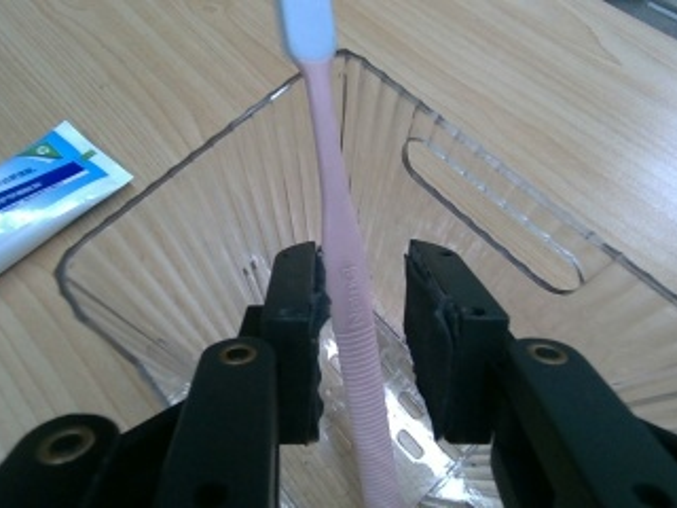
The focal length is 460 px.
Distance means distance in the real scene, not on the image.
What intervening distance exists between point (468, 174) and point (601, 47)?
0.459 feet

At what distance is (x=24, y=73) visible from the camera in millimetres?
275

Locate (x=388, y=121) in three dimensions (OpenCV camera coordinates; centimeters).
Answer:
(1.3, -3.5, 12.1)

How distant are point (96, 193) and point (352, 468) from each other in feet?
0.57

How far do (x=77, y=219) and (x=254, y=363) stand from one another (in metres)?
0.20

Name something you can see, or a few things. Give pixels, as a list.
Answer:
- clear cup [534,225]

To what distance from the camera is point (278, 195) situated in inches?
5.68

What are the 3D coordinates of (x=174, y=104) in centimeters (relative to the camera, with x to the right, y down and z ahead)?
(-9.6, -8.7, 26.5)

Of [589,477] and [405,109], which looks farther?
[405,109]

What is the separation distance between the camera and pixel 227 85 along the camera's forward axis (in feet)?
0.89

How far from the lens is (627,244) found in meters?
0.23

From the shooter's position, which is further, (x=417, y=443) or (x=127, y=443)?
(x=417, y=443)

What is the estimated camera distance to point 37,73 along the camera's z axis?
275 millimetres

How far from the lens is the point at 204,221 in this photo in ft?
0.42

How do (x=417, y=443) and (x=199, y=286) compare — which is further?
(x=417, y=443)

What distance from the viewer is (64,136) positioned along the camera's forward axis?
0.779 ft

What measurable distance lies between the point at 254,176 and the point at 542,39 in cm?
25.2

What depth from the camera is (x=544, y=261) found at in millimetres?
222
